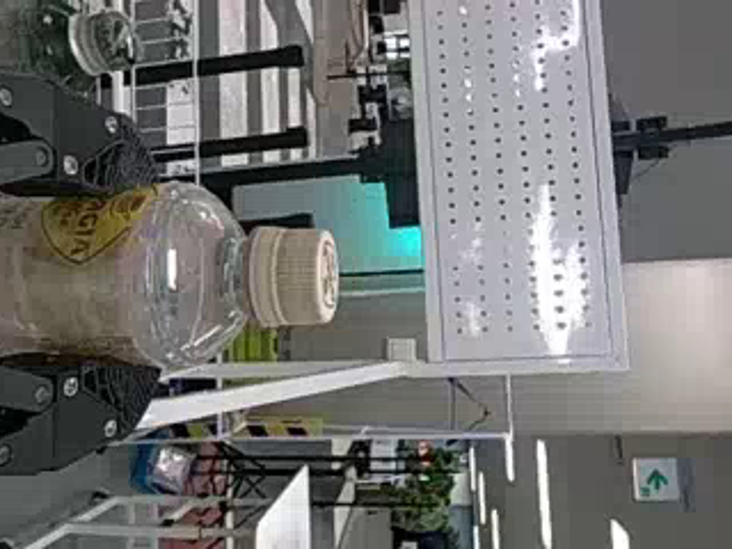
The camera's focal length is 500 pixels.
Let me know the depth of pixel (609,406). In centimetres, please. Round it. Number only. 203
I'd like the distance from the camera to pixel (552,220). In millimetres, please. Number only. 508
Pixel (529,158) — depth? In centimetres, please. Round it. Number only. 51
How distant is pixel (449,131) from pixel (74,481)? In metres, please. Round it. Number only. 1.92
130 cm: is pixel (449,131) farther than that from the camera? No
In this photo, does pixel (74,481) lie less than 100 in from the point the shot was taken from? Yes
